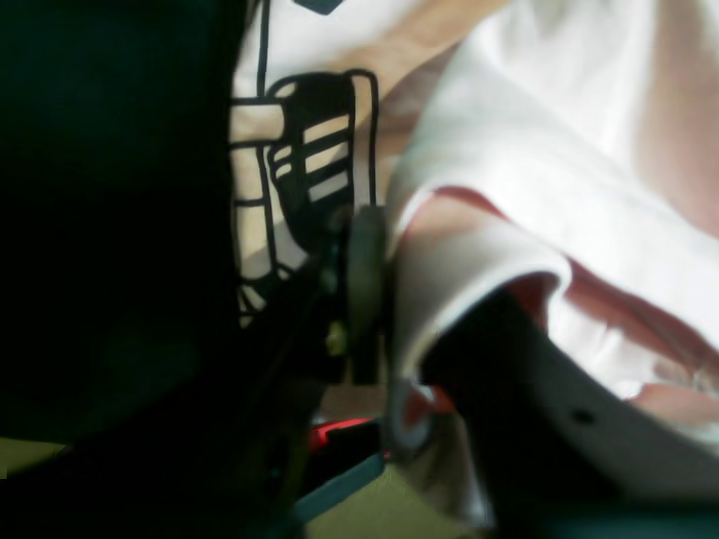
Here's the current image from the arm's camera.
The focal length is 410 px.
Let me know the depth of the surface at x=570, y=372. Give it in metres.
Roughly 0.062 m.
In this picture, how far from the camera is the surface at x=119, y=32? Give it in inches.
5.1 in.
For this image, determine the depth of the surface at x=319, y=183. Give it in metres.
Maybe 0.154 m.
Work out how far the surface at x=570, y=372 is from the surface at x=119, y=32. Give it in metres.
Best guess: 0.154 m.
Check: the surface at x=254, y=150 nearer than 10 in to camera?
yep
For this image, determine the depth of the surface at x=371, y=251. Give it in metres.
0.097 m, roughly.
